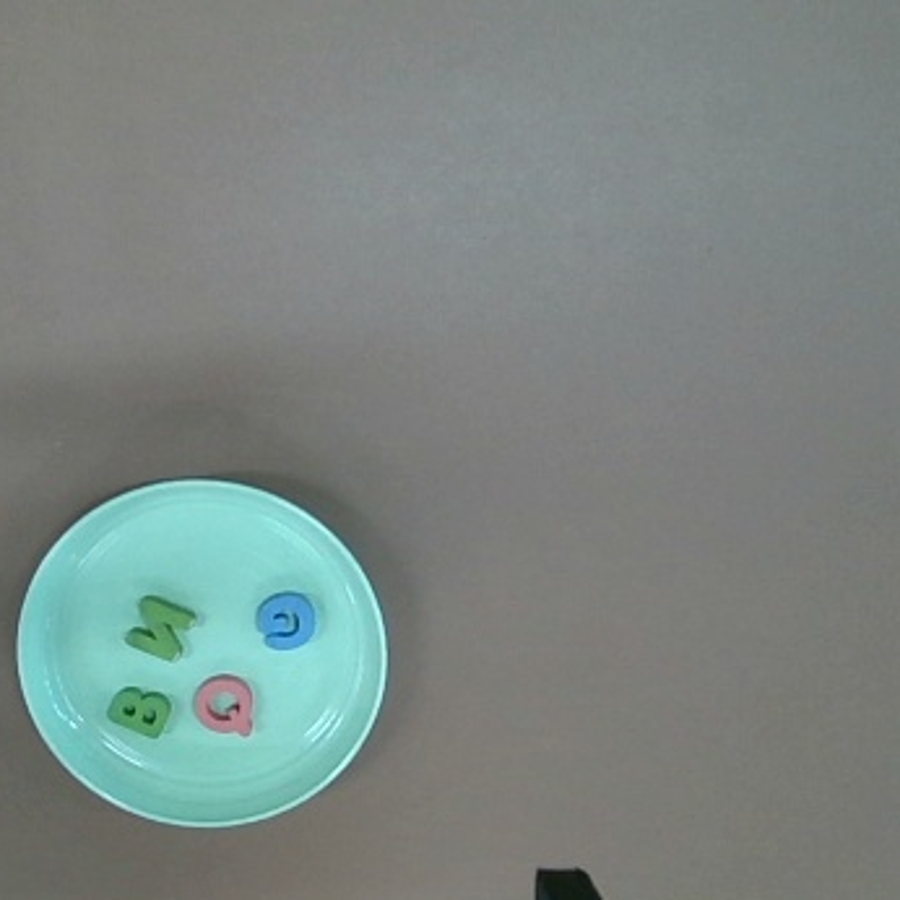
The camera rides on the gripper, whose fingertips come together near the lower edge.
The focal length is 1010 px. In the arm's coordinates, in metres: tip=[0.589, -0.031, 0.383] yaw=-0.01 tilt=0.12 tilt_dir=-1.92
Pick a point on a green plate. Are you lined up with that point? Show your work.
Green plate: pixel (204, 630)
Where the gripper would land: (304, 473)
Error right in the image ≈ -0.057 m
Error up in the image ≈ -0.086 m
Image right, in the arm's axes = (cos(yaw), sin(yaw)) = (cos(-0.01), sin(-0.01)) = (1.000, -0.010)
Image up, in the arm's axes = (-sin(yaw), cos(yaw)) = (0.010, 1.000)
Move = error right * image right + error up * image up = -0.057 * (1.000, -0.010) + (-0.086) * (0.010, 1.000) = (-0.058, -0.085) m
Goal = tip + move = (0.589, -0.031) + (-0.058, -0.085) = (0.531, -0.116) m
Length of the move = sqrt((-0.058)^2 + (-0.085)^2) = 0.103 m
Lined up (within 0.02 m)? 0.103 >= 0.02, so no
